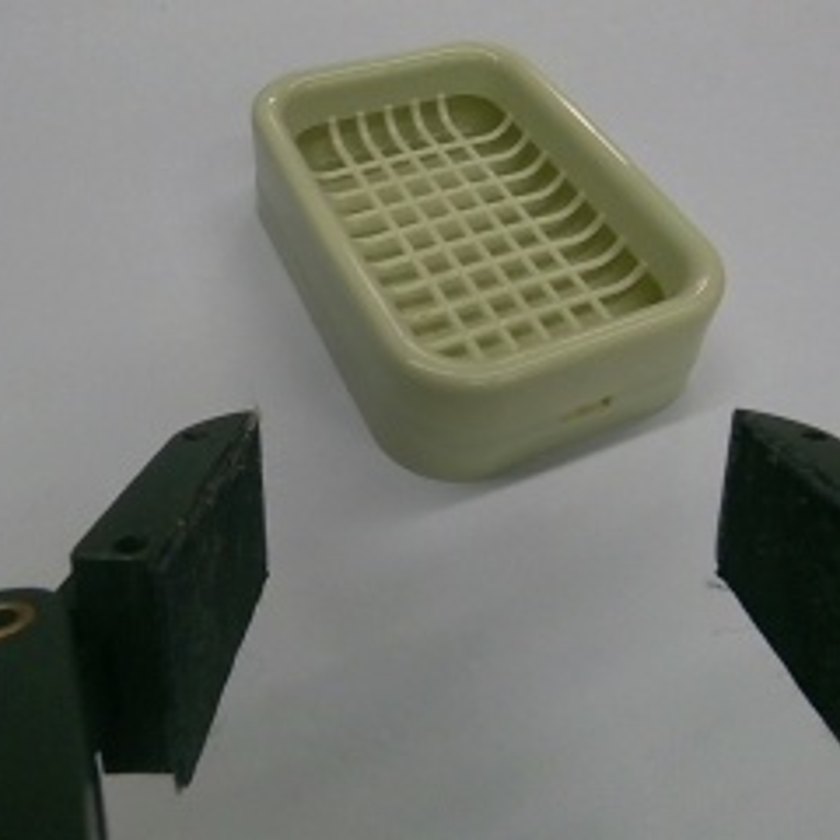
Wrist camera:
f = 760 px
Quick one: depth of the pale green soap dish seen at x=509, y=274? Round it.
20cm
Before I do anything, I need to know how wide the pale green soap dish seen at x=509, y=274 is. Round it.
9cm
